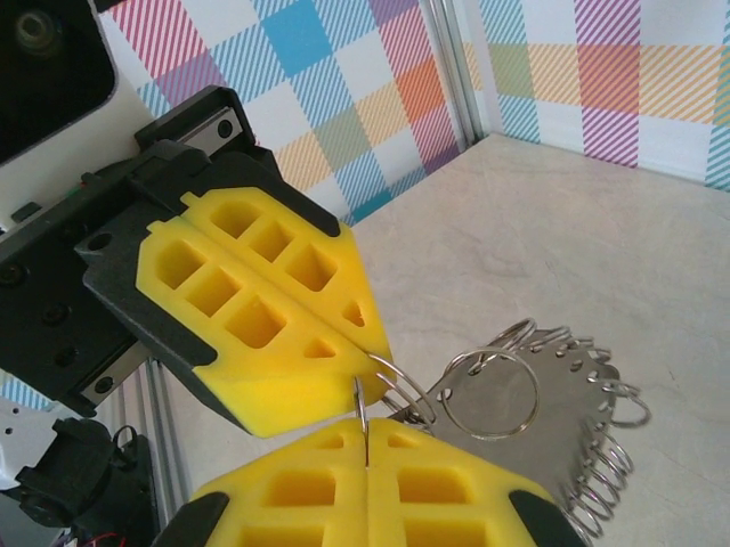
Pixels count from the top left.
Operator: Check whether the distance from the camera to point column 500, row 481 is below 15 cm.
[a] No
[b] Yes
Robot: b
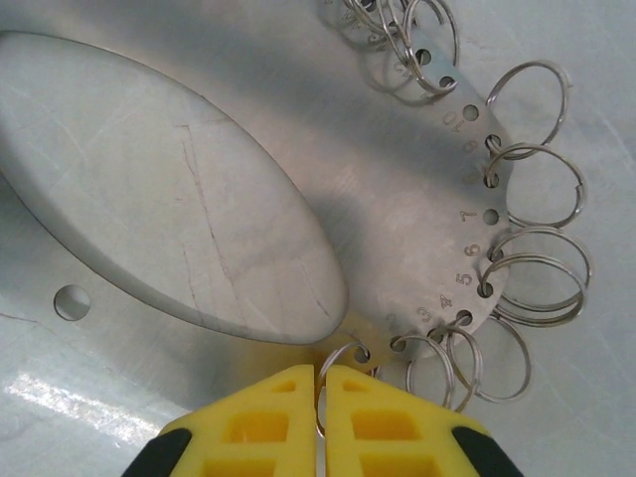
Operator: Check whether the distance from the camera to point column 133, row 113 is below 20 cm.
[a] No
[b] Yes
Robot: b
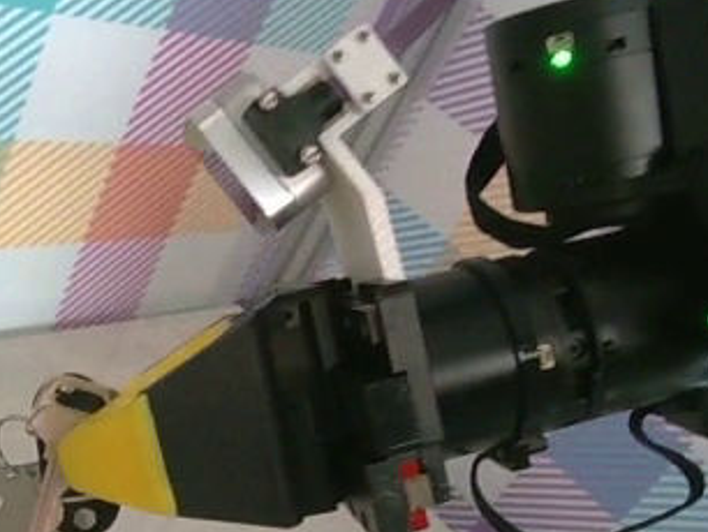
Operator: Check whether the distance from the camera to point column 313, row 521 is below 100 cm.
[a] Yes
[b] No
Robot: a
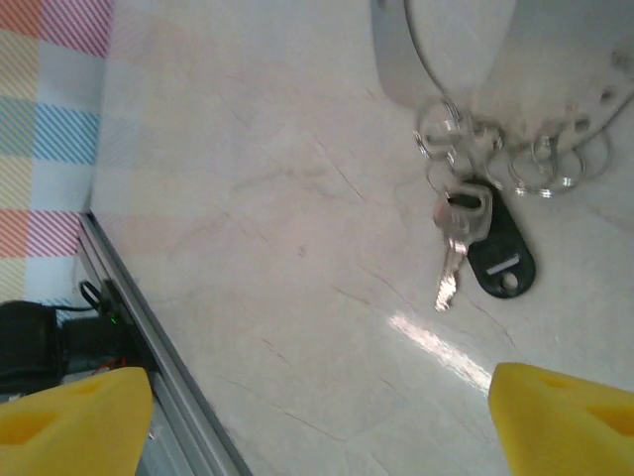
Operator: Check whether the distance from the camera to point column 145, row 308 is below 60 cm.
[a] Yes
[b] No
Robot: a
